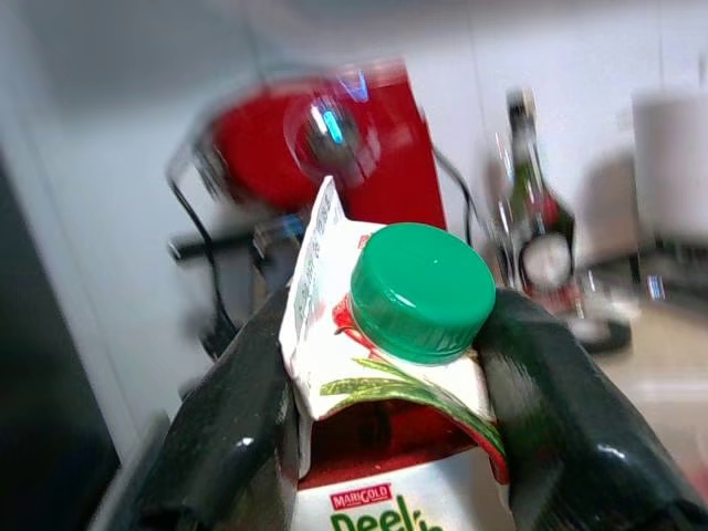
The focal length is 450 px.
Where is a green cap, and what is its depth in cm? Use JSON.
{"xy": [422, 295], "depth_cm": 7.6}
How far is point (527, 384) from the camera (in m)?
0.067
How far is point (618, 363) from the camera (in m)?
0.381
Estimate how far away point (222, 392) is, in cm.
6.2
